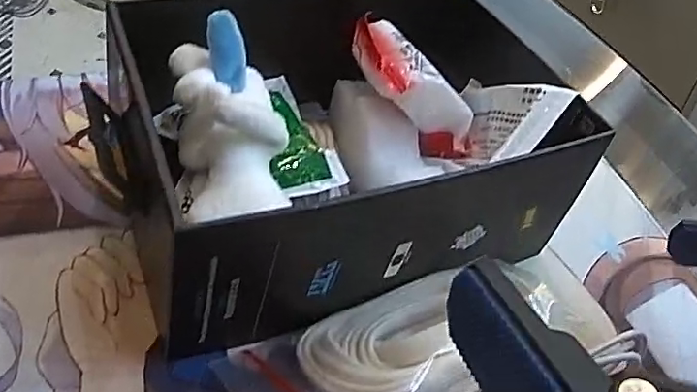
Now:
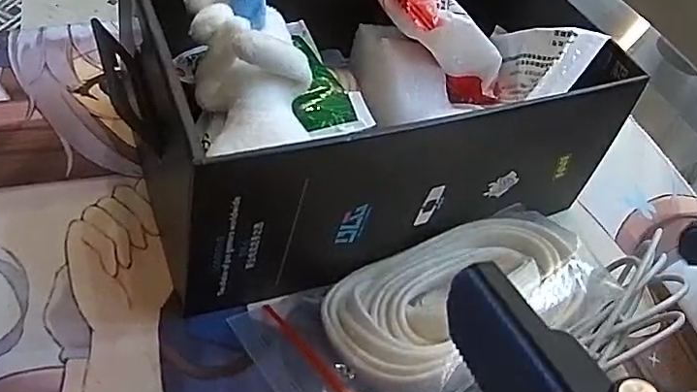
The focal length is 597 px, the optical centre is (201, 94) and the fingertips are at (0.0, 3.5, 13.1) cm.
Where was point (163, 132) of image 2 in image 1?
[147, 191]
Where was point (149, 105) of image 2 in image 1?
[135, 164]
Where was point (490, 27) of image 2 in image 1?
[463, 83]
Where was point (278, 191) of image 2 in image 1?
[253, 252]
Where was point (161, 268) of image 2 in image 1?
[146, 315]
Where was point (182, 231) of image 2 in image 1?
[165, 284]
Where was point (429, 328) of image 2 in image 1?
[398, 356]
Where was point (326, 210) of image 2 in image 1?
[298, 267]
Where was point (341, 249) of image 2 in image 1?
[314, 300]
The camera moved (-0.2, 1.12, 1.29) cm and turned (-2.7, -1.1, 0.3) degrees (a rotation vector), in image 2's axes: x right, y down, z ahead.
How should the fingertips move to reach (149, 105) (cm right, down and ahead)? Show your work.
In image 1: (135, 164)
Lens distortion: small
With the camera's turn undone = (135, 164) rotated by (2.7, 1.1, -0.3) degrees = (147, 136)
Parallax in y = 136 - 105 = 31 px
Pixels from centre = 136 - 94 = 42 px
Depth = (focal length × move down - pixels from centre × move ahead) / parallax = (597 × 1.12 - 42 × 1.29) / 31 = (668.64 - 54.18) / 31 = 614.46 / 31 = 19.8 cm
Right of the camera = (x - centre x) × depth / focal length = (149 - 201) × 19.8 / 597 = -1.7 cm
Down from the camera = (y - centre y) × depth / focal length = (105 - 94) × 19.8 / 597 = 0.4 cm
Offset = (right, down, depth) - fingertips = (-1.7, 0.4, 19.8) - (0.0, 3.5, 13.1) = (-1.7, -3.1, 6.7) cm
Is that point where the fingertips would close? no
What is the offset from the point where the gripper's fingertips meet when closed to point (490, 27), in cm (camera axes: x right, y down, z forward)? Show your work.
In image 1: (463, 83)
Lens distortion: too large to triangulate
Depth by eye ≈ 26.3 cm
Right of the camera ≈ 13.9 cm
Down from the camera ≈ -3.2 cm
Offset = (right, down, depth) - fingertips = (13.9, -3.2, 26.3) - (0.0, 3.5, 13.1) = (13.9, -6.7, 13.2) cm
Is that point where the fingertips would close? no
